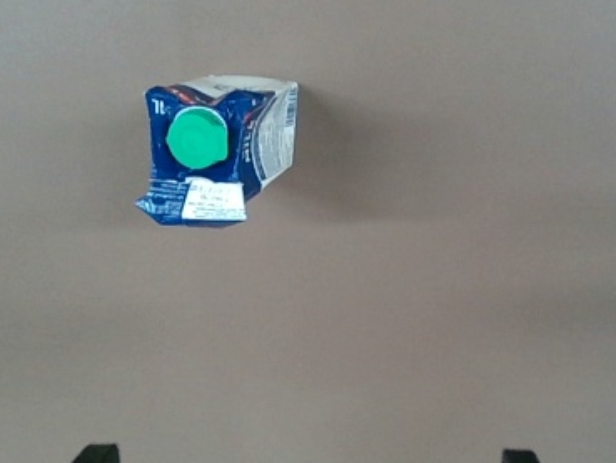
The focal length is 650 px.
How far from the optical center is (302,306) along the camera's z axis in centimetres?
59.3

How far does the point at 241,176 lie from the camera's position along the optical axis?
36.6 cm

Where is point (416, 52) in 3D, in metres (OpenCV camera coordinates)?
(0.089, -0.146, 0.522)

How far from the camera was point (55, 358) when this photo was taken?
2.068 feet

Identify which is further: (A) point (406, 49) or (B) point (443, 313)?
(B) point (443, 313)

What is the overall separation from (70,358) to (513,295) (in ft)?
1.370

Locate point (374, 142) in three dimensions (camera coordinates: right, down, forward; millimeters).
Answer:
(57, -75, 546)

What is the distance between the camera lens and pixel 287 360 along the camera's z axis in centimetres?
61.0

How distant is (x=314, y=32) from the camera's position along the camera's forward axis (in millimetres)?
525

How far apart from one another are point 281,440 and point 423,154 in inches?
12.17

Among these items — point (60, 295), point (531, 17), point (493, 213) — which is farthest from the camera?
point (60, 295)

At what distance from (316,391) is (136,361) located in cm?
17.3

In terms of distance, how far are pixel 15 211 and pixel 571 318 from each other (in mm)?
509

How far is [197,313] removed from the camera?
60.4cm

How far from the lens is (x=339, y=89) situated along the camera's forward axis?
0.536 meters

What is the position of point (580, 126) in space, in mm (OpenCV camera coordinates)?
(229, -88, 525)

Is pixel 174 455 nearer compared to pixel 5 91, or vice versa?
pixel 5 91

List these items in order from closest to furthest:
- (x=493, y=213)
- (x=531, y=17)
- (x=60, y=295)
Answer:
1. (x=531, y=17)
2. (x=493, y=213)
3. (x=60, y=295)

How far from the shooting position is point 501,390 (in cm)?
59.8

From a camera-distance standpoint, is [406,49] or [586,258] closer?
[406,49]

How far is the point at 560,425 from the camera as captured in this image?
0.604m

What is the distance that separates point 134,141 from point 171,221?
21.8 cm

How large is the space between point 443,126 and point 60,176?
33.3cm
